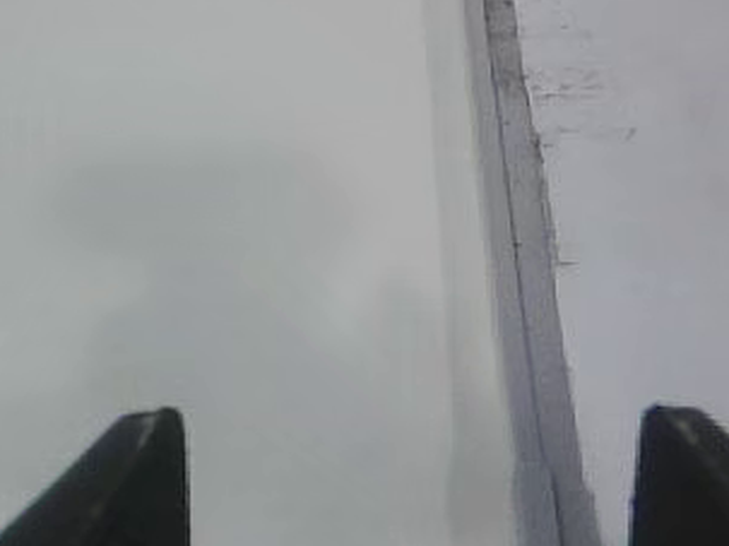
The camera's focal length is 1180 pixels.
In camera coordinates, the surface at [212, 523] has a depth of 33.7 cm.
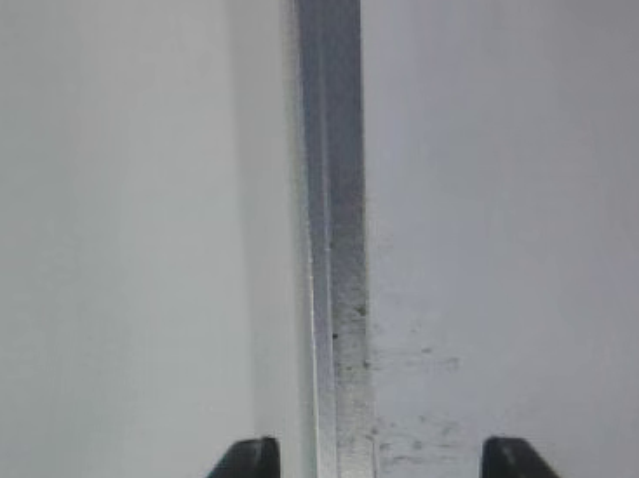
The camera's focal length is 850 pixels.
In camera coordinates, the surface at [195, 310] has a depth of 24.5 cm.
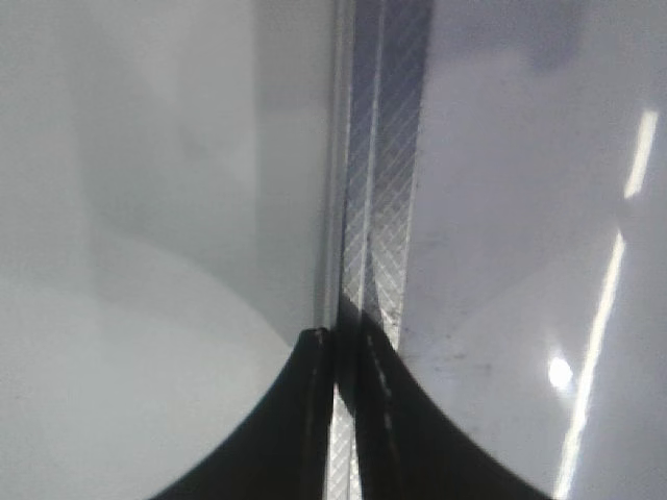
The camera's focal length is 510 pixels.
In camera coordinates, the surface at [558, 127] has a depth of 11.9 cm.
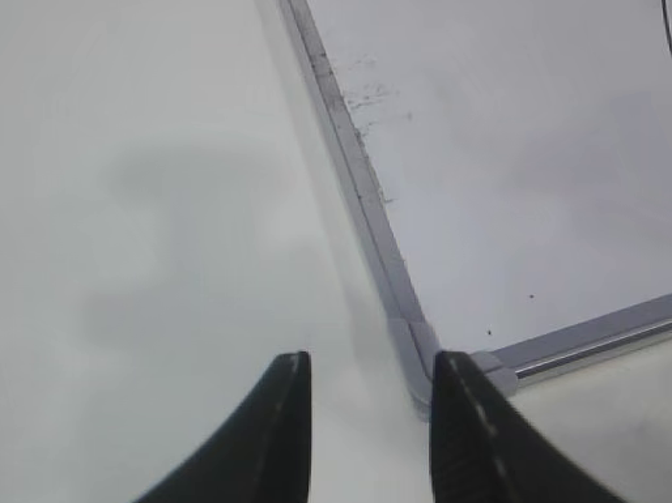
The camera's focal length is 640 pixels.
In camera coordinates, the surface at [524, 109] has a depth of 36.0 cm.
